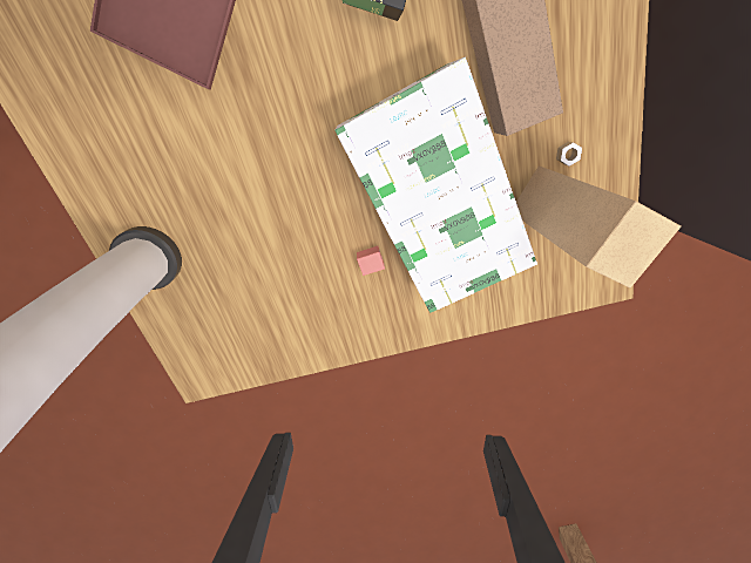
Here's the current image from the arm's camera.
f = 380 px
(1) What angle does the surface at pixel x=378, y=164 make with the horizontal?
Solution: 0 degrees
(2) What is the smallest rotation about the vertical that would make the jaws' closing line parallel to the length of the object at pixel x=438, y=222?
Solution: 64 degrees
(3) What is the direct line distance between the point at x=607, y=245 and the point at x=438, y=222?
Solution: 18 centimeters
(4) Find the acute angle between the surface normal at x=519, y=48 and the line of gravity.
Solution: 0 degrees
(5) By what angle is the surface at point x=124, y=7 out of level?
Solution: 0 degrees
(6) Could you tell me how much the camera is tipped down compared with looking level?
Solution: 64 degrees
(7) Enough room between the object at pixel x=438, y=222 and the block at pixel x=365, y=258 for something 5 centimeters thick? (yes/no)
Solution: No
